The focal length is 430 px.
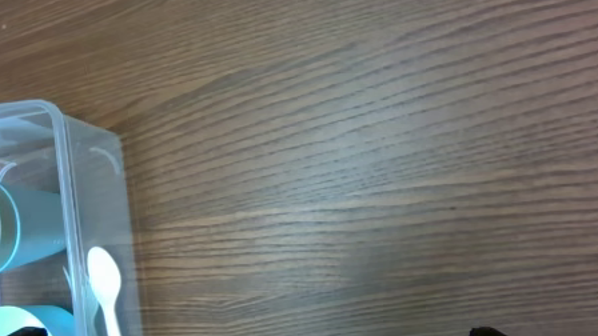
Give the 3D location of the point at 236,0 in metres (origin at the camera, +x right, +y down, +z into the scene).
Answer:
(-0.055, -0.145, 0.379)

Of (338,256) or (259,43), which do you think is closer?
(338,256)

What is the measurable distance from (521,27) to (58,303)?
18.06 inches

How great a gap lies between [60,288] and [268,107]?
26.4 centimetres

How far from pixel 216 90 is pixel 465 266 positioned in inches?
9.62

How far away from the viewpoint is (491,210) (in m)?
0.333

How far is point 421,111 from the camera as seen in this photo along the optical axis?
34.6cm

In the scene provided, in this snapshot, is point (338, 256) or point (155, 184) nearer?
point (338, 256)

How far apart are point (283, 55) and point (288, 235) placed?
0.150m

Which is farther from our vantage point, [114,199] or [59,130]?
[114,199]

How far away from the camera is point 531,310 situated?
323 mm

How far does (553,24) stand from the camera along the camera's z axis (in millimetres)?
336

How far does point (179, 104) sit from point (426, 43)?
0.209 meters

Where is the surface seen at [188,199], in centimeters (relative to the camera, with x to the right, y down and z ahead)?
(-9.7, 2.8, 37.3)

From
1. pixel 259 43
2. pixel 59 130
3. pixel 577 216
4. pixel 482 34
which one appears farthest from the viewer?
pixel 259 43

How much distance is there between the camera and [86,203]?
1.018ft

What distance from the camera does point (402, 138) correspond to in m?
0.347

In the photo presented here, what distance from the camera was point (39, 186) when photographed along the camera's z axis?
0.396 meters

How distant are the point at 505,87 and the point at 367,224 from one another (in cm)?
14.2

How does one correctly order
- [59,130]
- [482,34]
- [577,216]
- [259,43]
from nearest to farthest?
[59,130]
[577,216]
[482,34]
[259,43]

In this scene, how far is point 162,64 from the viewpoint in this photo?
0.387 meters

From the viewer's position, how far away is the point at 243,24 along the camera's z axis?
14.81 inches

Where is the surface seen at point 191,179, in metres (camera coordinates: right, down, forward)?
(-0.095, 0.010, 0.374)
